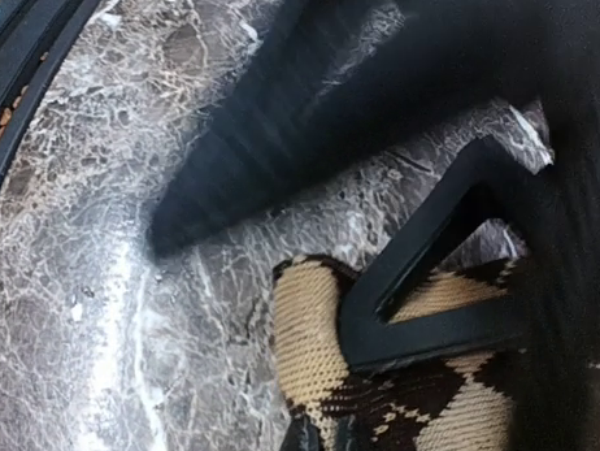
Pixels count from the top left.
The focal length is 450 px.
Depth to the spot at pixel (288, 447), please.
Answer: I'd estimate 8.0 cm.
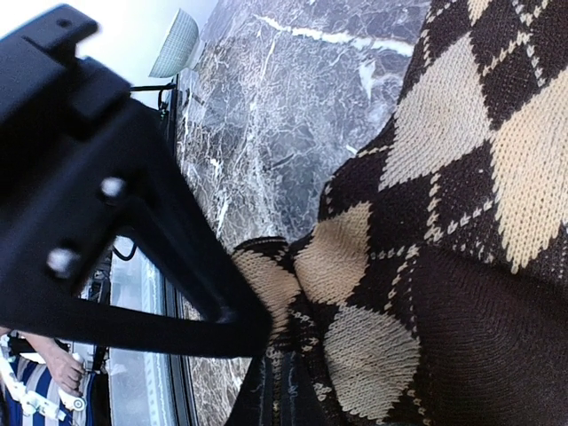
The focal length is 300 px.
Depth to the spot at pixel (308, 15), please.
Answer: I'd estimate 16.0 cm.
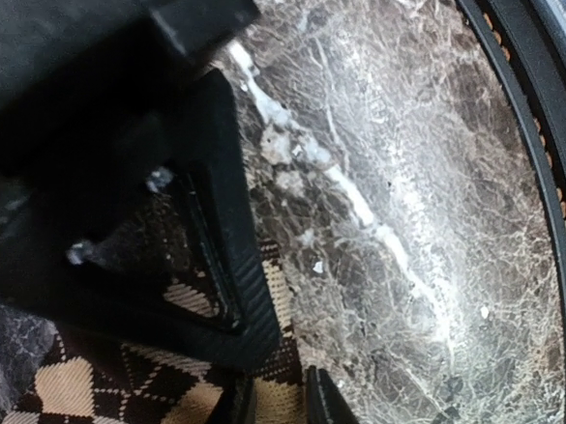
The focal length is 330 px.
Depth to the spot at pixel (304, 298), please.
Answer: I'd estimate 11.5 cm.
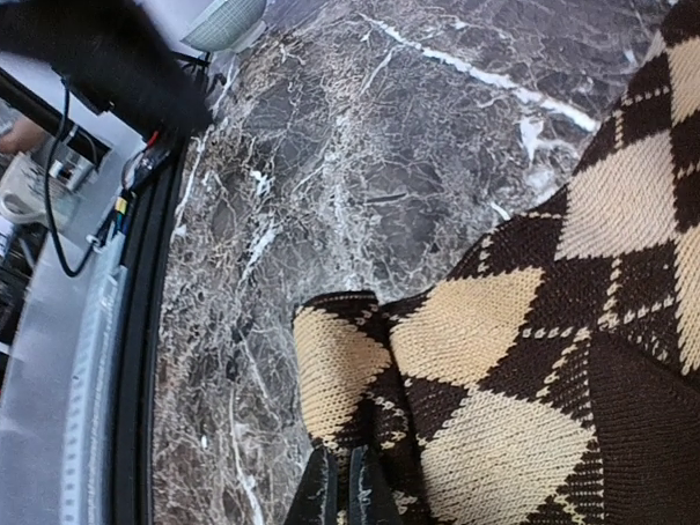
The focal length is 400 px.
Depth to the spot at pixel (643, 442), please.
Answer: I'd estimate 5.9 cm.
